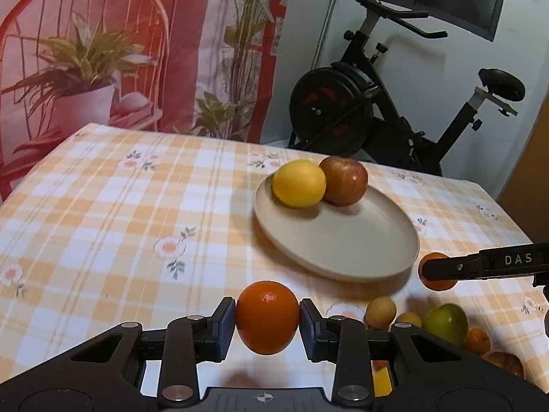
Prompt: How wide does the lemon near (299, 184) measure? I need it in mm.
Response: 62 mm

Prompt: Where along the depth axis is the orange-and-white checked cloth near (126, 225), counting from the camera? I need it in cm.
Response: 29.0 cm

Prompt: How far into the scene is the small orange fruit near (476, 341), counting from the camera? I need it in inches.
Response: 8.3 in

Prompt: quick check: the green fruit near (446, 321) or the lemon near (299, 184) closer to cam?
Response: the green fruit

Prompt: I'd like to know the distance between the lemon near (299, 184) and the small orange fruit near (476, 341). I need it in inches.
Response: 9.7 in

